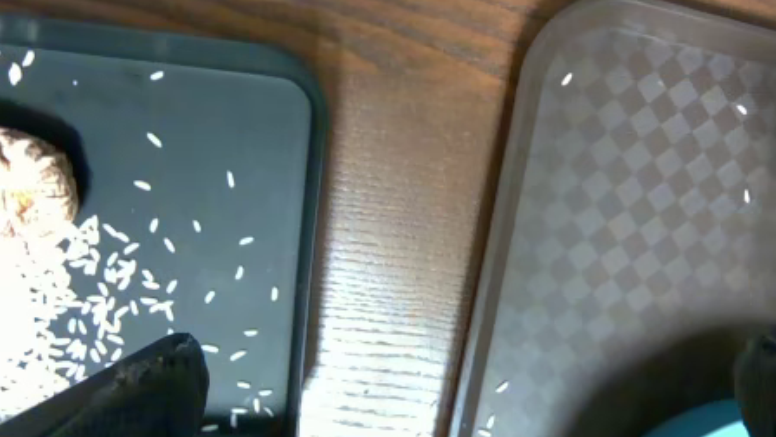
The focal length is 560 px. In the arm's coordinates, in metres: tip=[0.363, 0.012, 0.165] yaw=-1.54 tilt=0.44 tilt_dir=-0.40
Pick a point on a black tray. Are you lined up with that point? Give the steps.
Black tray: at (234, 113)
Going straight down, the gripper lands at: (400, 214)
Error right in the image ~ -0.074 m
Error up in the image ~ 0.046 m
Image right, in the arm's axes = (cos(yaw), sin(yaw)) = (cos(-1.54), sin(-1.54)) = (0.031, -1.000)
Image up, in the arm's axes = (-sin(yaw), cos(yaw)) = (1.000, 0.031)
Move = error right * image right + error up * image up = -0.074 * (0.031, -1.000) + 0.046 * (1.000, 0.031) = (0.044, 0.075) m
Target = tip + move = (0.363, 0.012) + (0.044, 0.075) = (0.407, 0.087) m
Length of the move = sqrt(0.044**2 + 0.075**2) = 0.087 m
Lined up (within 0.02 m)? 0.087 >= 0.02, so no
